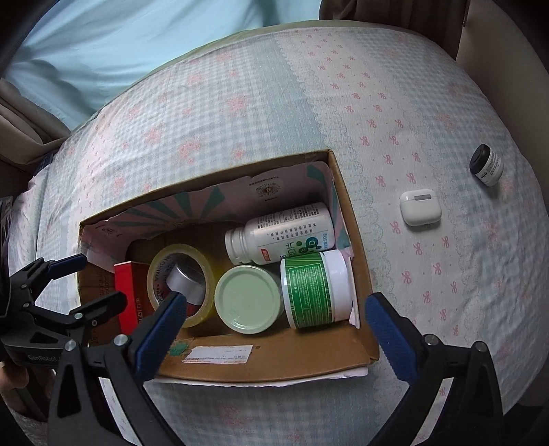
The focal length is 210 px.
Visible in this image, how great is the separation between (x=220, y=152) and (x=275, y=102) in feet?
0.390

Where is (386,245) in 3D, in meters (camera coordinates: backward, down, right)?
(-0.223, 0.013, 0.131)

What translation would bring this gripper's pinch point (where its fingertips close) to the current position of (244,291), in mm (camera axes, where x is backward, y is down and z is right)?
(-72, 19, -31)

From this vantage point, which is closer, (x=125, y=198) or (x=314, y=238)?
(x=314, y=238)

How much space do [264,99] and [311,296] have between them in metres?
0.300

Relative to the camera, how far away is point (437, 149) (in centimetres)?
22.7

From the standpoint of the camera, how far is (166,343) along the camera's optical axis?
8.3cm

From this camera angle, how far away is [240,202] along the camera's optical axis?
203mm

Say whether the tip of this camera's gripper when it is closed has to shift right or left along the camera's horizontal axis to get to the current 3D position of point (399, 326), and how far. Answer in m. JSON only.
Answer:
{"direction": "right", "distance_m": 0.054}

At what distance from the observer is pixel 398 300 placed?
20.7cm

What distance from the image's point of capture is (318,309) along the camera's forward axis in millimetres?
161

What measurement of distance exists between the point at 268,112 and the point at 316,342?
0.308m

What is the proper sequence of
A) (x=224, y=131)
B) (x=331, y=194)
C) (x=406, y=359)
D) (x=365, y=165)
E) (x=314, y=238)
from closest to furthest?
(x=406, y=359) < (x=331, y=194) < (x=314, y=238) < (x=365, y=165) < (x=224, y=131)

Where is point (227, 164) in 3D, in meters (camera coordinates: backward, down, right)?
(-0.273, -0.096, -0.065)

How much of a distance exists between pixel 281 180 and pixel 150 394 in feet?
1.242

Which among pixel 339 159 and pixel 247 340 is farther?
pixel 339 159

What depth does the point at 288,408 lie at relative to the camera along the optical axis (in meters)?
0.197

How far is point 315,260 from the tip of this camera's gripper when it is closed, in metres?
0.062

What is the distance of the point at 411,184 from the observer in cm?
22.8

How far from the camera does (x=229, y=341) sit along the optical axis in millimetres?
199

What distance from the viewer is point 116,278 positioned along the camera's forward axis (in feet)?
0.745

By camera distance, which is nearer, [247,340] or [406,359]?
[406,359]

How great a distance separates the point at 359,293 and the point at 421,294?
13.6 cm

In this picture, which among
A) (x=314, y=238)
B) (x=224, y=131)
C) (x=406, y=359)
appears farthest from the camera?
(x=224, y=131)

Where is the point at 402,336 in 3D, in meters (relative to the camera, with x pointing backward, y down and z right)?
(-0.068, 0.042, 0.053)

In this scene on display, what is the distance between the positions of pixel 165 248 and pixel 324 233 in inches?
7.02

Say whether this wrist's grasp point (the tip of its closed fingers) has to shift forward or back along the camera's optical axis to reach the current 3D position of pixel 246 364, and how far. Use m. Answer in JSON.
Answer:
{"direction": "forward", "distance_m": 0.020}
